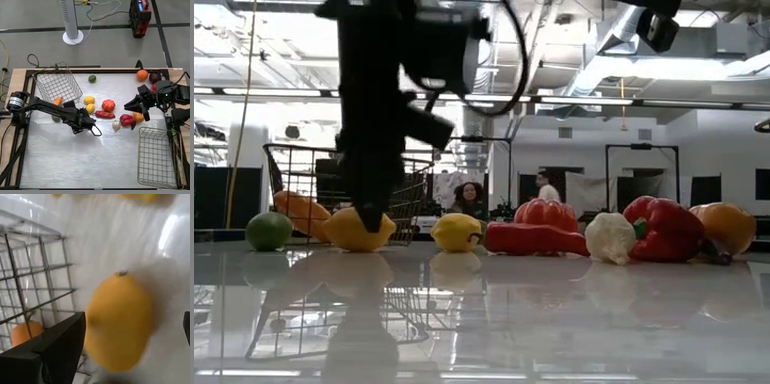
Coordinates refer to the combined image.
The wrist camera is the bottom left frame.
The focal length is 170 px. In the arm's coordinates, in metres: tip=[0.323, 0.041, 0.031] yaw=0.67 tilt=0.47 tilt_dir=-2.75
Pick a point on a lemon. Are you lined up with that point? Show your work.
Lemon: pixel (120, 320)
Where the gripper would land: (139, 315)
Error right in the picture ≈ -0.012 m
Error up in the picture ≈ -0.003 m
Picture right, in the arm's axes = (cos(yaw), sin(yaw)) = (cos(0.67), sin(0.67)) = (0.784, 0.621)
Picture up, in the arm's axes = (-sin(yaw), cos(yaw)) = (-0.621, 0.784)
Move = error right × picture right + error up × picture up = -0.012 × (0.784, 0.621) + (-0.003) × (-0.621, 0.784) = (-0.008, -0.010) m
Target = tip + move = (0.323, 0.041) + (-0.008, -0.010) = (0.315, 0.031) m
Distance to move = √((-0.008)² + (-0.010)²) = 0.013 m
Lined up (within 0.02 m)? 0.013 < 0.02, so yes
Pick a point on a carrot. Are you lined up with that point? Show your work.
Carrot: pixel (25, 334)
Where the gripper would land: (139, 315)
Error right in the picture ≈ -0.124 m
Error up in the picture ≈ -0.040 m
Picture right, in the arm's axes = (cos(yaw), sin(yaw)) = (cos(0.67), sin(0.67)) = (0.784, 0.621)
Picture up, in the arm's axes = (-sin(yaw), cos(yaw)) = (-0.621, 0.784)
Move = error right × picture right + error up × picture up = -0.124 × (0.784, 0.621) + (-0.040) × (-0.621, 0.784) = (-0.072, -0.108) m
Target = tip + move = (0.323, 0.041) + (-0.072, -0.108) = (0.251, -0.067) m
Distance to move = √((-0.072)² + (-0.108)²) = 0.130 m
Lined up (within 0.02 m)? 0.130 ≥ 0.02, so no
